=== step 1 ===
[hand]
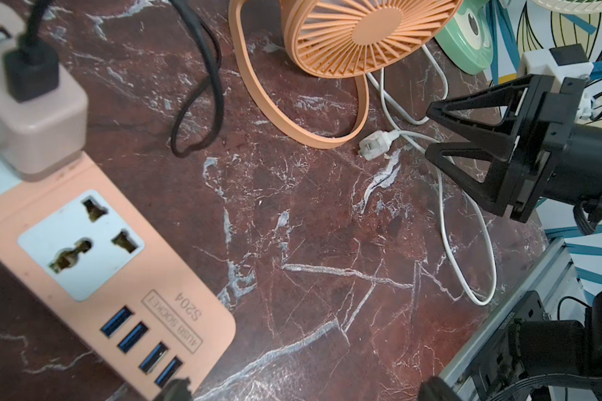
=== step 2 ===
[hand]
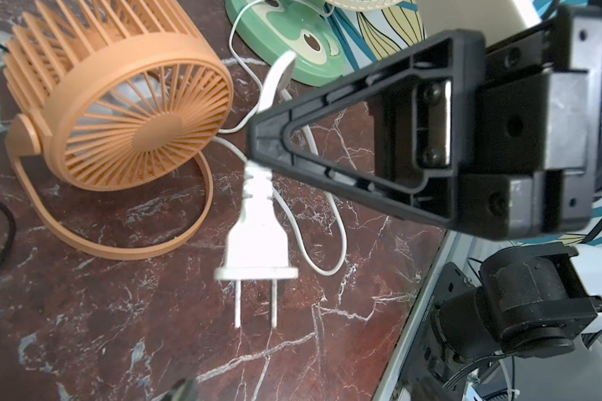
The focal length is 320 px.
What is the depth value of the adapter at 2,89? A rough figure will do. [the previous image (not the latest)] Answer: Roughly 10cm
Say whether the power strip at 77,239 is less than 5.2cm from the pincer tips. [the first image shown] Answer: No
